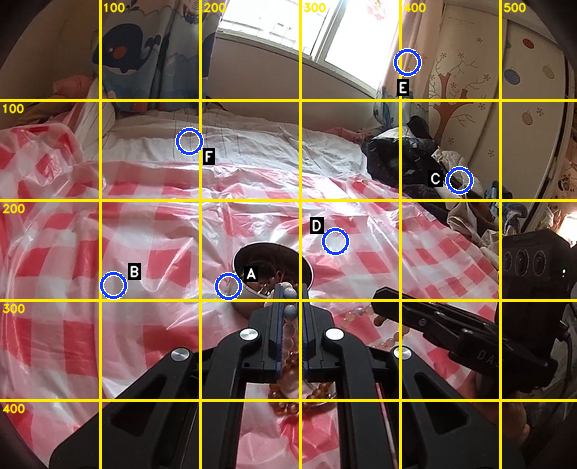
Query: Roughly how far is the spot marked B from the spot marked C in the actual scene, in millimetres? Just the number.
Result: 1101
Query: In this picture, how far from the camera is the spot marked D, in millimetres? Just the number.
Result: 401
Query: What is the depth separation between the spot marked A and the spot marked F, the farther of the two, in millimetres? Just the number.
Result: 355
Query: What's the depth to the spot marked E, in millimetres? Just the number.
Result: 881
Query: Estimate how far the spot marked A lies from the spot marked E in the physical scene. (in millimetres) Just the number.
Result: 1489
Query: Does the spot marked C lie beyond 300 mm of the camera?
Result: yes
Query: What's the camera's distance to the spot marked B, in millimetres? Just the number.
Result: 167
